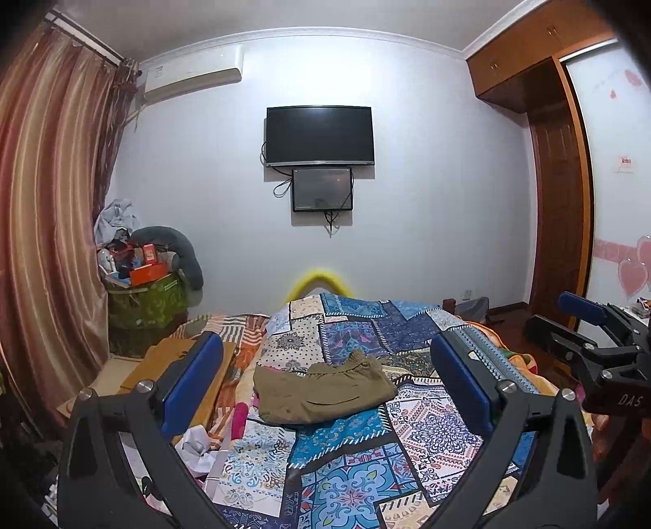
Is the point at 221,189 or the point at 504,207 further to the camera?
the point at 504,207

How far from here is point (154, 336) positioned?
1302 mm

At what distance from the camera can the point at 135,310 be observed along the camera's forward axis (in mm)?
1216

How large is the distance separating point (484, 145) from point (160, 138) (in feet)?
8.93

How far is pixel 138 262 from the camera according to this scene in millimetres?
1283

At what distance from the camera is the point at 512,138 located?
1.73 m

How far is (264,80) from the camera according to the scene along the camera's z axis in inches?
58.01

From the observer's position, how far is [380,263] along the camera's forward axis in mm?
1812

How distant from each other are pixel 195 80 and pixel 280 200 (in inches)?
48.59

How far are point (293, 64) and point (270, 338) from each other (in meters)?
1.90

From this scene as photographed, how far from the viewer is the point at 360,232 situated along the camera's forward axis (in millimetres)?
1755

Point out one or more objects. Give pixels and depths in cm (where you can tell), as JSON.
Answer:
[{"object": "curtain", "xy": [52, 228]}, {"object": "cluttered green bin", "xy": [146, 297], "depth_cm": 122.0}, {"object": "television", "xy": [319, 136], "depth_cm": 153.5}, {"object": "wardrobe", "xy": [557, 195]}, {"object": "patchwork bedspread", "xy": [423, 427], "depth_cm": 36.5}]

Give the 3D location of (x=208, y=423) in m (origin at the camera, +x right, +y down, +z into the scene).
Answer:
(-0.290, 0.394, 0.469)

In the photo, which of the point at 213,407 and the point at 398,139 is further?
the point at 398,139

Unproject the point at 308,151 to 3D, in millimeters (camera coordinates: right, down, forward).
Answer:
(-128, -738, 1550)

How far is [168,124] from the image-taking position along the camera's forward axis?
1457 millimetres

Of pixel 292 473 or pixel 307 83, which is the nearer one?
pixel 292 473

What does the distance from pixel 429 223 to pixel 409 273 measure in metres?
0.42
